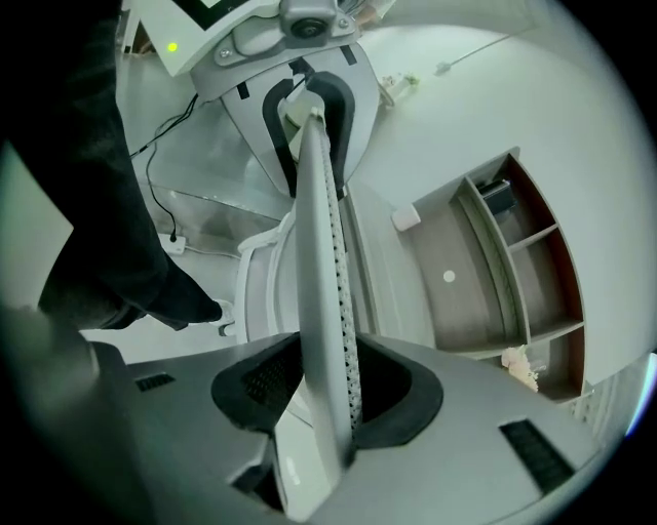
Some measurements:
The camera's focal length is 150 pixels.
**Tell me if point (450, 236) is beyond 1000 mm from the camera.
A. No B. Yes**
A

**Tell me if point (433, 219) is beyond 1000 mm from the camera.
A. Yes B. No**
B

**Tell me if point (373, 276) is beyond 170 mm from the camera.
A. Yes B. No**
A

**Tell me if point (389, 155) is beyond 400 mm from the camera.
A. Yes B. No**
A

